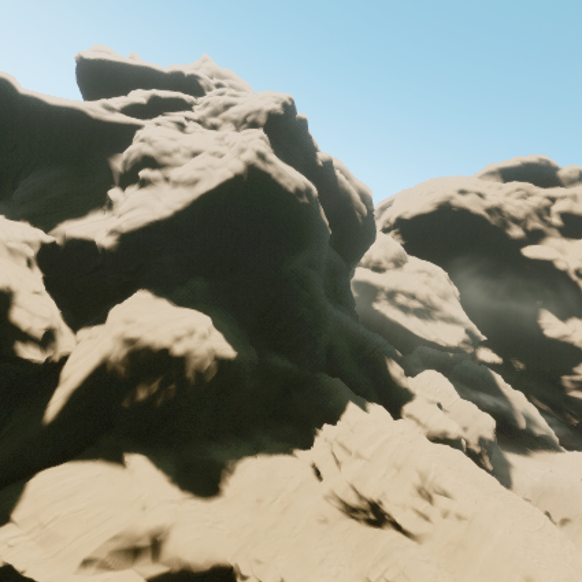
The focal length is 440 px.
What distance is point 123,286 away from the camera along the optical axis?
33.6 m

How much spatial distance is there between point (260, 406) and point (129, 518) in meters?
14.7

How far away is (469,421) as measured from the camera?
222 feet

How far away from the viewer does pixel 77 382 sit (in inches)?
1039

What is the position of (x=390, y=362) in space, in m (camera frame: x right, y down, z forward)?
(12.16, 8.60, 54.02)

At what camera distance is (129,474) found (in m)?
24.1

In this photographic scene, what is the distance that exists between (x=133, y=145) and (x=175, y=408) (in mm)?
27513

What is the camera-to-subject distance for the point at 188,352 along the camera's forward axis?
94.9 ft

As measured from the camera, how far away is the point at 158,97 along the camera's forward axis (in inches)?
2010

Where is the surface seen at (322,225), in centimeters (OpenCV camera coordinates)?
(337, -719, 4732)

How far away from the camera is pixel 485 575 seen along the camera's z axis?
22896mm

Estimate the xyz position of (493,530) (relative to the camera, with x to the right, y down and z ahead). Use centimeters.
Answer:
(1133, 1338, 2516)

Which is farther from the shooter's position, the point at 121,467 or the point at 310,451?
the point at 310,451

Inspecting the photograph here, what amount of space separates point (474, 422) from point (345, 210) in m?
37.9

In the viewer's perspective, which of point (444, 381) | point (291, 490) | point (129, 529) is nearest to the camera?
point (129, 529)

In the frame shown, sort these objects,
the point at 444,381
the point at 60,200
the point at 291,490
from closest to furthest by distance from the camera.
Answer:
the point at 291,490 < the point at 60,200 < the point at 444,381

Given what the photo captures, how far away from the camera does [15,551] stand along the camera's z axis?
19.5 m

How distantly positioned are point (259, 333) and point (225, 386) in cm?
920

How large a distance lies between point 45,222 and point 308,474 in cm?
2828

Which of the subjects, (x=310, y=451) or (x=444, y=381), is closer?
(x=310, y=451)

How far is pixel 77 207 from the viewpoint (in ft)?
124

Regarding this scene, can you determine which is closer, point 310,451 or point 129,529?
point 129,529

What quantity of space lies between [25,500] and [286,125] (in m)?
48.3
